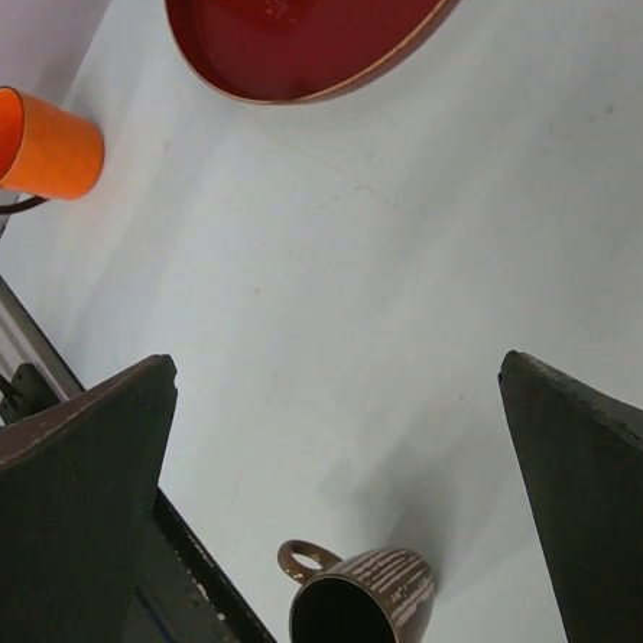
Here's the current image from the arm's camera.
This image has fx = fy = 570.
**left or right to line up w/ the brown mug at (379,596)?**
Right

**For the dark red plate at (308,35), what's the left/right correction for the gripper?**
Left: 2.4 centimeters

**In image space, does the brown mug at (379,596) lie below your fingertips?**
Yes

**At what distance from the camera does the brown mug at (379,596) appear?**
29.0 centimeters

